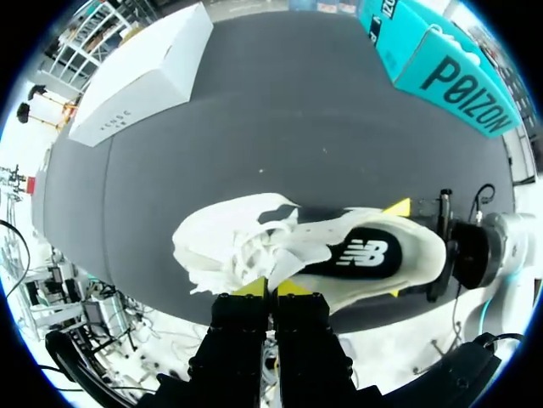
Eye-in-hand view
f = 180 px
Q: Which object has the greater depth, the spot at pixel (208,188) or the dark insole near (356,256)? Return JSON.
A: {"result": "spot at pixel (208,188)"}
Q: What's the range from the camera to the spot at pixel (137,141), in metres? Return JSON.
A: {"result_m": 0.261}
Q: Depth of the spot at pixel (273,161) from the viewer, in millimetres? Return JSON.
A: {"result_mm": 229}
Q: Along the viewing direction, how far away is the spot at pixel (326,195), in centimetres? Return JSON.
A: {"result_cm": 22.0}
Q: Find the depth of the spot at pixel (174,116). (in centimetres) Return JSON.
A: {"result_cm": 25.2}
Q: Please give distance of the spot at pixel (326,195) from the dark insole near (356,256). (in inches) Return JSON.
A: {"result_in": 3.3}
